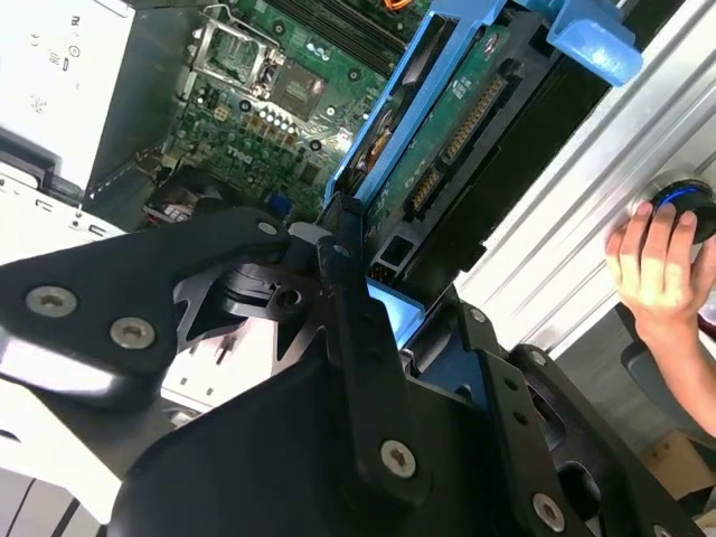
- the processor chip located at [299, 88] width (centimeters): 4.2
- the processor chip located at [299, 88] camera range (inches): 16.0
